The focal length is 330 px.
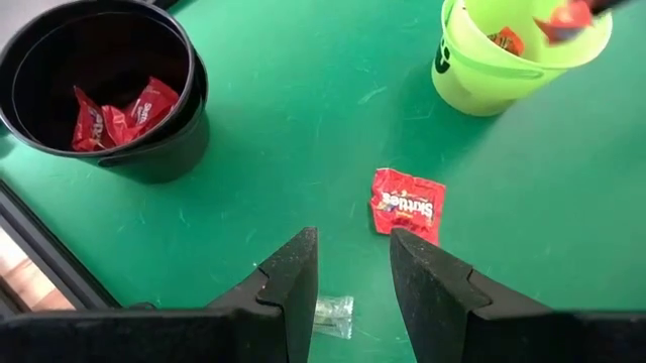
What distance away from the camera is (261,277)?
0.230 feet

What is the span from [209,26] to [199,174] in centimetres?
19.9

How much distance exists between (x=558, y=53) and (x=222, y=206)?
0.397 m

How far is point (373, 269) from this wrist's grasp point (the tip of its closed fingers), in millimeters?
234

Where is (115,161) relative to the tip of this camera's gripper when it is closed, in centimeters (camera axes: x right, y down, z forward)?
(-16.6, -3.6, 13.0)

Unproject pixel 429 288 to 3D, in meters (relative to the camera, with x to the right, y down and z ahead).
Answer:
(0.024, 0.024, 0.075)

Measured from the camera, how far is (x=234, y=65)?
0.395 metres

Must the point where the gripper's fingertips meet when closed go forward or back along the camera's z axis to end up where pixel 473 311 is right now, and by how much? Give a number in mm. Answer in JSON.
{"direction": "back", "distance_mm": 51}

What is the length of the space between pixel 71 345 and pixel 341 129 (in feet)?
1.159

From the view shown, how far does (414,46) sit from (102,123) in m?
0.366

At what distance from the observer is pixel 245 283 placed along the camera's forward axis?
68mm

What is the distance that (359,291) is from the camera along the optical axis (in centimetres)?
32.3

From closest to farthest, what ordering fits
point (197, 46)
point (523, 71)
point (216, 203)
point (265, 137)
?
point (523, 71), point (216, 203), point (265, 137), point (197, 46)

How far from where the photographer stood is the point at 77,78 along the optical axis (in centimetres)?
30.6

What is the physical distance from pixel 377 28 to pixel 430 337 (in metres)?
0.426

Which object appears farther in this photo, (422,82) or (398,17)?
(398,17)

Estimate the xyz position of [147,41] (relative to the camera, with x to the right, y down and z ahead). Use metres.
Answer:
(-0.169, -0.136, 0.307)

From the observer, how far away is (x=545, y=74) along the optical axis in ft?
0.946

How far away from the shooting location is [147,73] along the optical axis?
0.345m

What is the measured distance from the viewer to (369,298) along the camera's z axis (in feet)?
1.054

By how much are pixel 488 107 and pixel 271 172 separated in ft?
0.841

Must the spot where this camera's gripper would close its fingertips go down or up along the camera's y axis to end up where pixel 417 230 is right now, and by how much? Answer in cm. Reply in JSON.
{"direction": "down", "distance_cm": 2.8}

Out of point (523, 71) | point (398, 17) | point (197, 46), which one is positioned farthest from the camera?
point (398, 17)

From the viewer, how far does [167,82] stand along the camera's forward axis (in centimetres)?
35.1

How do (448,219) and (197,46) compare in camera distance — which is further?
(197,46)

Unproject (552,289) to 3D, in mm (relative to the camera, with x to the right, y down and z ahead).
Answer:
(235, 109, 335)

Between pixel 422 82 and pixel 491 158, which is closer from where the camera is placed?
pixel 491 158
